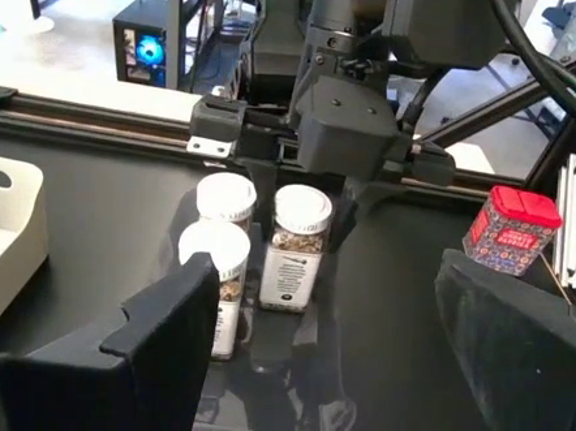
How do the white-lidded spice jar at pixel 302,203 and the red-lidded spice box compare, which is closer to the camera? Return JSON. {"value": "white-lidded spice jar"}
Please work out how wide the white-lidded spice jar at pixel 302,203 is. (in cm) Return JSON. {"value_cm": 4.1}
